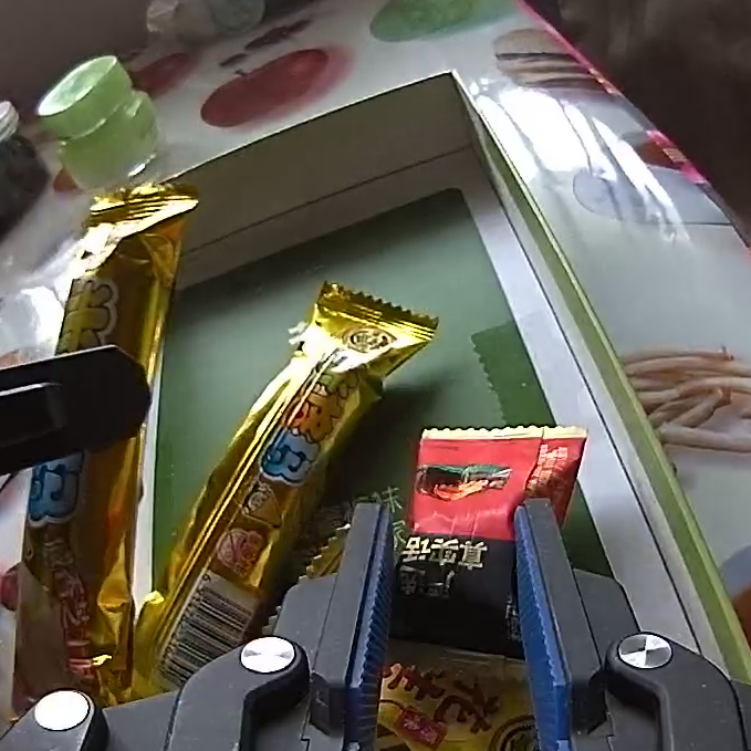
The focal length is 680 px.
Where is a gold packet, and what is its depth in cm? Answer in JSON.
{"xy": [229, 569], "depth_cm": 14.4}
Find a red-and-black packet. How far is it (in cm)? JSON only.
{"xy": [476, 473], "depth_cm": 13.9}
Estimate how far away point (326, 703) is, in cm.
7.2
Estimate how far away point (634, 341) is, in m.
0.181
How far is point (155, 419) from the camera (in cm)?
20.9
